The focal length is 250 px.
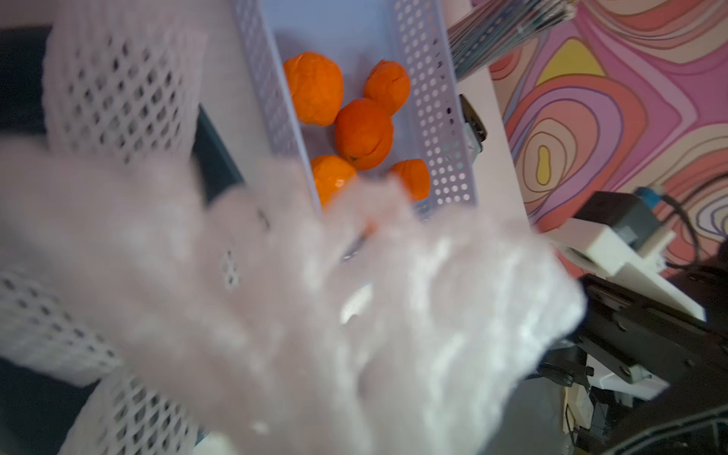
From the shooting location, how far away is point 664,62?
431mm

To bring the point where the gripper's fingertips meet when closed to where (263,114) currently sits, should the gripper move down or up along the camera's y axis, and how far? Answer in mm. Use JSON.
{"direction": "up", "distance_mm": 156}

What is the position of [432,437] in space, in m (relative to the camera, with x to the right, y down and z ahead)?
(0.021, 0.063, 0.080)

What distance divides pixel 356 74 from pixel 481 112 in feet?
1.08

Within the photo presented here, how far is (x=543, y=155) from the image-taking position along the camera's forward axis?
2.021 ft

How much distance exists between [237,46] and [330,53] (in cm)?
11.2

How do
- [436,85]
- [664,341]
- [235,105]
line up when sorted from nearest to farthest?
[664,341], [235,105], [436,85]

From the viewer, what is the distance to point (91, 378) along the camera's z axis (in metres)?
0.15

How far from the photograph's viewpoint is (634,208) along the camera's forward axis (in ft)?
0.52

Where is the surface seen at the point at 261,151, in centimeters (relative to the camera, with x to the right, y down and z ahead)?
(-10.9, -7.1, 26.8)

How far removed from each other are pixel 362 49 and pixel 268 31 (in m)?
0.19

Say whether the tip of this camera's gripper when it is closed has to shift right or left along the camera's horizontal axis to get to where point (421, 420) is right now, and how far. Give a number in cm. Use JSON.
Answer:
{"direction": "right", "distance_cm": 1.8}

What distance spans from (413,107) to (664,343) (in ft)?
1.17

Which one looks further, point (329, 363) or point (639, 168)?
point (639, 168)

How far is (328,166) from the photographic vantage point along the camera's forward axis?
253mm

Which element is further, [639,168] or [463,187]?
[639,168]

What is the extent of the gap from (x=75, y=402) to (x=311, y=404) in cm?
19.9

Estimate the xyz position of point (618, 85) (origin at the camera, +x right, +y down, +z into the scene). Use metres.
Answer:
(0.479, -0.245, 0.480)

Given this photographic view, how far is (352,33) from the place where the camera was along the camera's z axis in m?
0.34

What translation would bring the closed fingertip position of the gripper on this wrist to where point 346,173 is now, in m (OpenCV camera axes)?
(-0.019, -0.099, 0.169)

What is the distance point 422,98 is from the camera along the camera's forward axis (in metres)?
0.38

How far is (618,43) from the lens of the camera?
459 mm

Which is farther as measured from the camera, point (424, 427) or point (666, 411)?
point (666, 411)

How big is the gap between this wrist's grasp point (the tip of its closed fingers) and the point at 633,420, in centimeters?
18.2

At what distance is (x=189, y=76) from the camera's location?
0.14 meters

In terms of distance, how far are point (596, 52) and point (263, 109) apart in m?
0.62

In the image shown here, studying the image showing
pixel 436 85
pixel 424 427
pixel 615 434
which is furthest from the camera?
pixel 436 85
